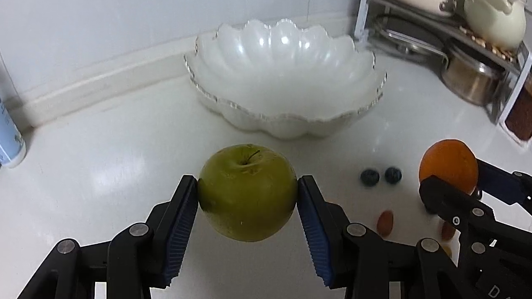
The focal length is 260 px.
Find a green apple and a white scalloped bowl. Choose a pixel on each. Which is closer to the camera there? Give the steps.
Green apple: at (246, 183), depth ≈ 10.2 cm
White scalloped bowl: at (286, 81), depth ≈ 41.5 cm
Depths: 10.2 < 41.5
Closer to the camera: green apple
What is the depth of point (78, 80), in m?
0.36
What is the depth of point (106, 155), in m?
0.29
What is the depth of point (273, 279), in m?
0.19
